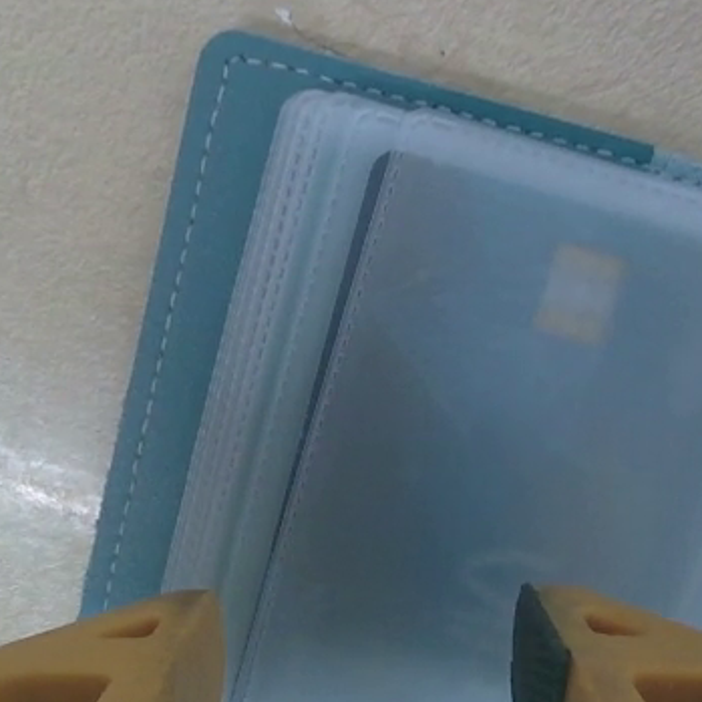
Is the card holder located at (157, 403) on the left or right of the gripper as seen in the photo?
Left.
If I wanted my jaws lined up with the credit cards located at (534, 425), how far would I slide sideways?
Right: 2.0 cm.
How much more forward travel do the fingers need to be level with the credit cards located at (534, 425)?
1.6 cm.
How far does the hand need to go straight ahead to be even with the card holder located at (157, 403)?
2.1 cm.
